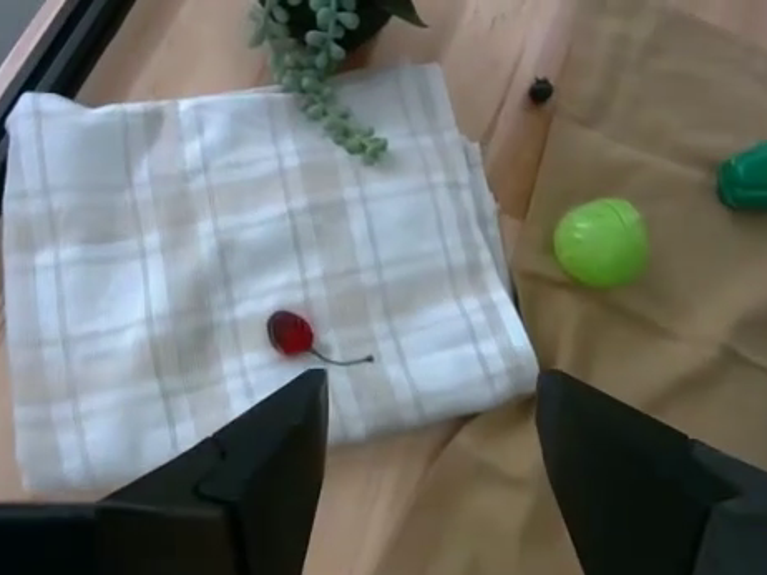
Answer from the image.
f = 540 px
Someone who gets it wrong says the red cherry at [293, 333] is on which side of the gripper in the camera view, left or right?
right
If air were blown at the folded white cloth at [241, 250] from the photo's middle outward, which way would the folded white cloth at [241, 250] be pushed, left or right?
left
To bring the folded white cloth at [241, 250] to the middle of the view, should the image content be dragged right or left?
right
